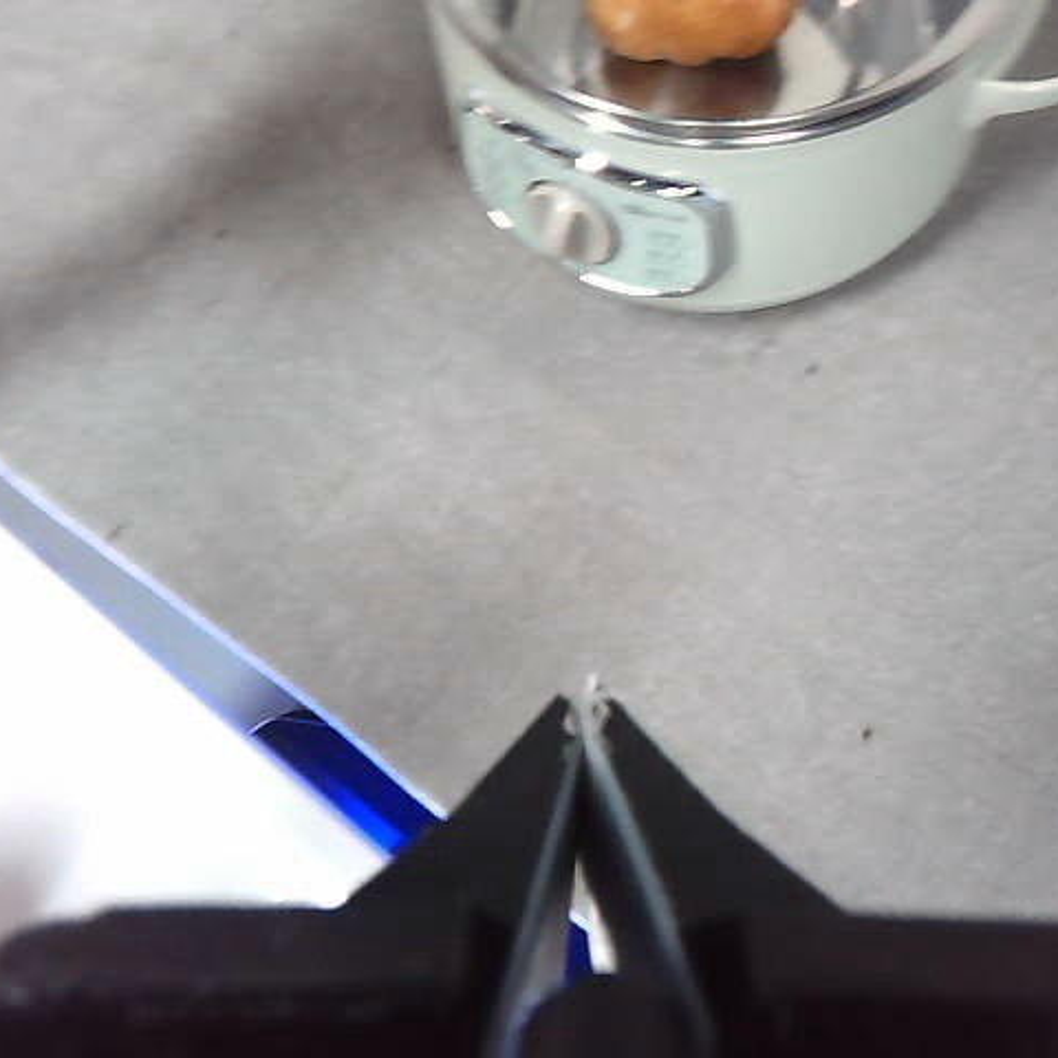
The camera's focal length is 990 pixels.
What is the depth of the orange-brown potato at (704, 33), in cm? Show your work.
True size ≈ 7.8 cm
Edge pixels: (598, 33), (781, 33)
Size in pixels = 781 − 598 = 183 px
Distance from the camera = focal length × true size / size in pixels = 990 × 7.8 / 183 = 42.2 cm
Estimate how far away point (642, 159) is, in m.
0.353
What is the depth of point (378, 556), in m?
0.452
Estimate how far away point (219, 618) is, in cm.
44.8
